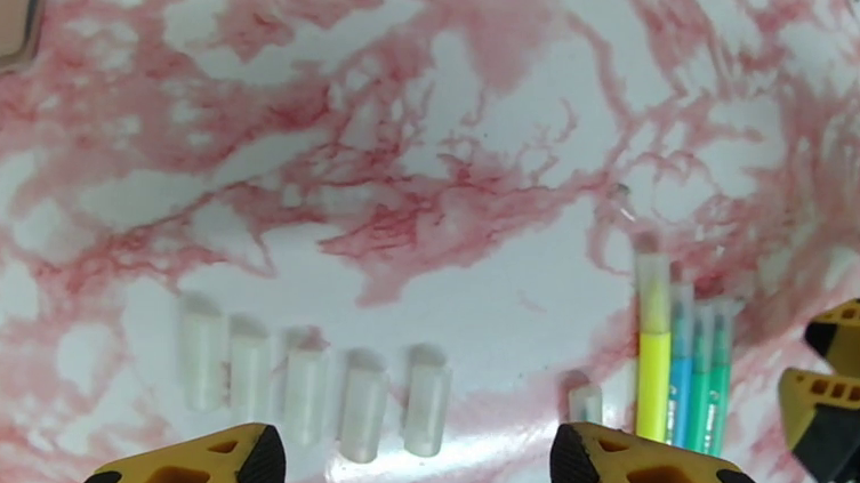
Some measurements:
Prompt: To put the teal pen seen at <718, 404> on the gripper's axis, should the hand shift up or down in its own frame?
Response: down

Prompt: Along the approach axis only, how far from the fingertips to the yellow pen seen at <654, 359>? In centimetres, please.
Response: about 8.2 cm

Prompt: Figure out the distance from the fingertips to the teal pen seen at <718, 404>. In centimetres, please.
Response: about 19.8 cm

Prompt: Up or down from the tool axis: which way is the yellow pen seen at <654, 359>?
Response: down

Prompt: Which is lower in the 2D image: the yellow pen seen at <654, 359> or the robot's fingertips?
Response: the robot's fingertips

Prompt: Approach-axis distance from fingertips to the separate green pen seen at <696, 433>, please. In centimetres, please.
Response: about 6.4 cm

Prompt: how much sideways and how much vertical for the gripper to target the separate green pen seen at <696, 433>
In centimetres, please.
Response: right 14.2 cm; down 10.9 cm

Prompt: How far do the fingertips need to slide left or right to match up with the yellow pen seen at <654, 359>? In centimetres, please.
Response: right 10.5 cm

